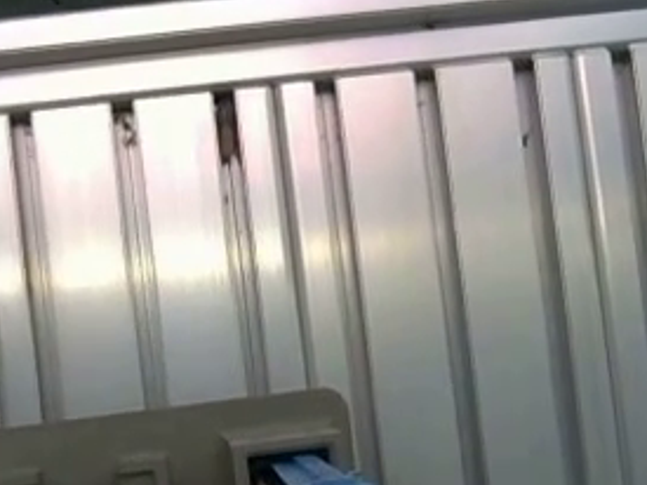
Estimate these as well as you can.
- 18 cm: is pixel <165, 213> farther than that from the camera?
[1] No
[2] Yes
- [2]
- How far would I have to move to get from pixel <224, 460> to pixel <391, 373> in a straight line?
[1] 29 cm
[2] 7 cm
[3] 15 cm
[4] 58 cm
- [2]
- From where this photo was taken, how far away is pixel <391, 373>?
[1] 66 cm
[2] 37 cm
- [2]
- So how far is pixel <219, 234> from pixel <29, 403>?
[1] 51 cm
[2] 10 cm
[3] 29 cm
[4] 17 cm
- [2]
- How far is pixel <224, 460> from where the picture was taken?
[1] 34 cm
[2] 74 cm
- [1]
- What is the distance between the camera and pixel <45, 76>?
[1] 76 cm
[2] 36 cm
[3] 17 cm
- [2]
